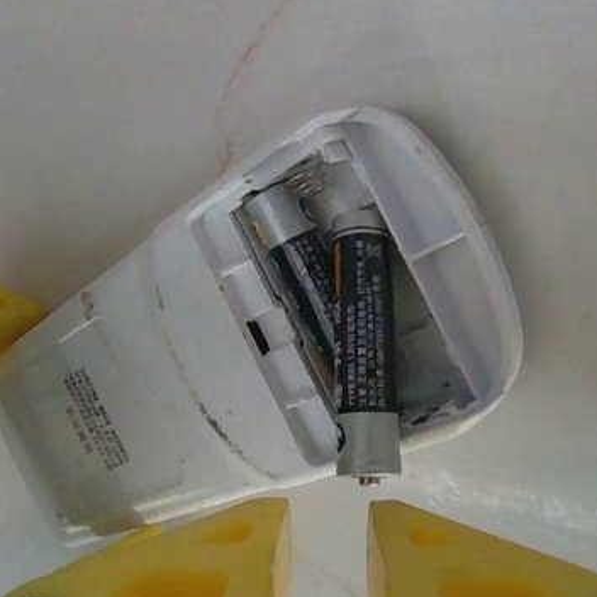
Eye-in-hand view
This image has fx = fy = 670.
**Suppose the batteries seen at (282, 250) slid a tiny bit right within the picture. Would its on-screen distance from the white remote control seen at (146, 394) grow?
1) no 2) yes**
2

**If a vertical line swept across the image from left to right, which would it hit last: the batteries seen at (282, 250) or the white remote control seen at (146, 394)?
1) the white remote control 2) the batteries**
2

